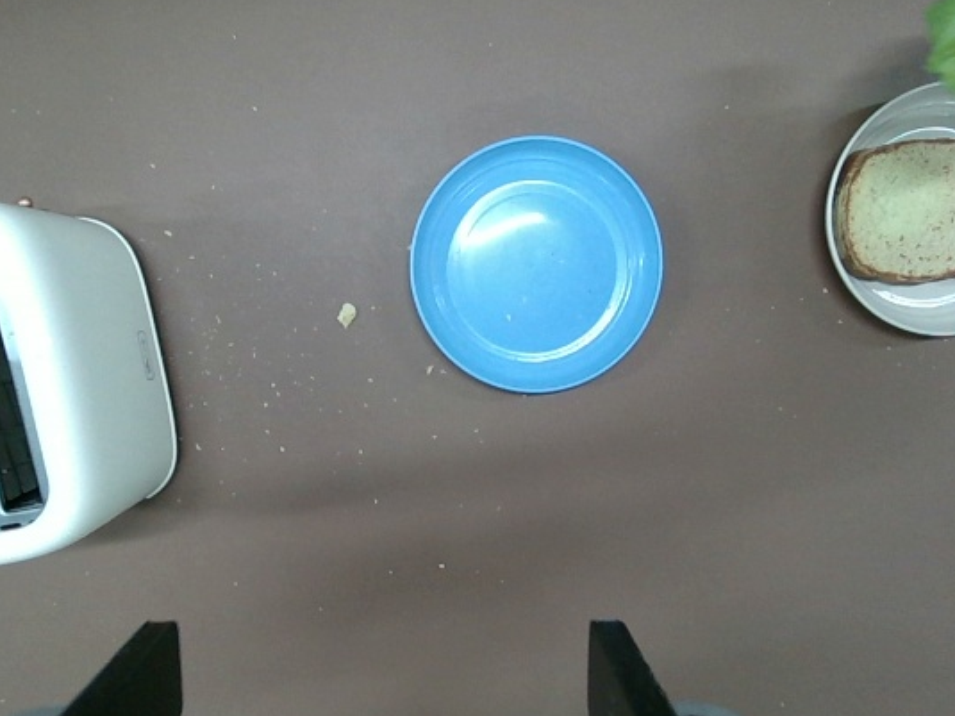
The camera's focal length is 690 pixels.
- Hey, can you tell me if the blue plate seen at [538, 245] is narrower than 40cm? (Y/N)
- Y
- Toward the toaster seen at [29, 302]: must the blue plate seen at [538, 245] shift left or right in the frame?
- left
